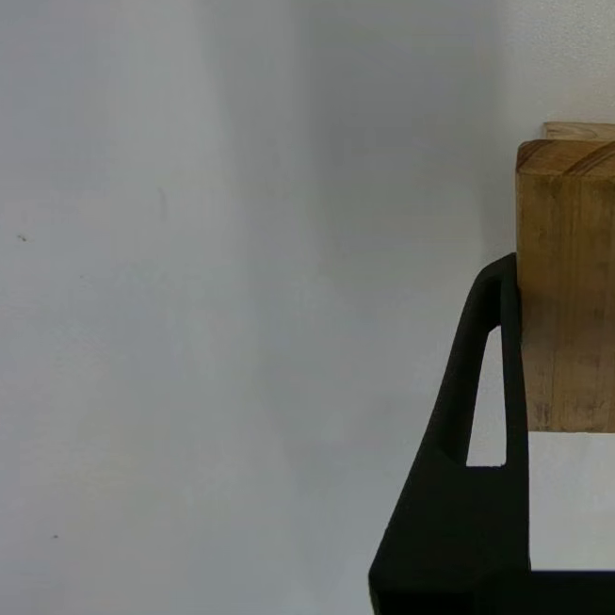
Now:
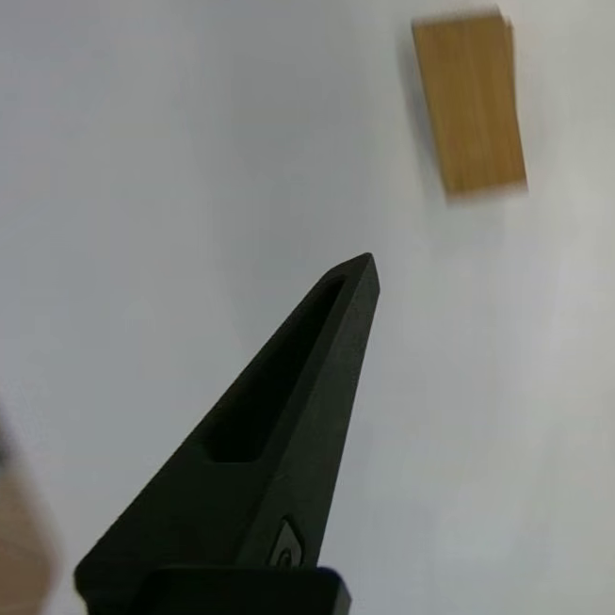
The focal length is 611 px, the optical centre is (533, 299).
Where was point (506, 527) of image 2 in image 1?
out of view
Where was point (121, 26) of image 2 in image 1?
[110, 49]
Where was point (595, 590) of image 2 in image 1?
out of view
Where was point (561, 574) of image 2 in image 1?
out of view
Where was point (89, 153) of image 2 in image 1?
[65, 208]
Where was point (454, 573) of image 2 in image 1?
out of view
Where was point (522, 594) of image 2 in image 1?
out of view
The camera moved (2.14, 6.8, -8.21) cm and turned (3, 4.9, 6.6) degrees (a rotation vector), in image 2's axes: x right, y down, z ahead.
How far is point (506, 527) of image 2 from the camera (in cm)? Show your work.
Match in image 1: out of view, so can't triangulate
Estimated depth ~ 41.1 cm
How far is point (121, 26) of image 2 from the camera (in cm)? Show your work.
Match in image 1: (110, 49)
Lens distortion: small
Corrected for the turn = (110, 49) rotated by (-3, -4.9, -6.6) degrees = (10, 125)
Disparity in x = 10 - 121 = -111 px
Pixels from centre = 10 - 533 = -523 px
Depth = (focal length * move right - pixels from centre * move ahead) / disparity = (611 * 2.14 - (-523) * (-8.21)) / (-111) = (1307.54 - 4293.83) / (-111) = -2986.29 / (-111) = 26.9 cm
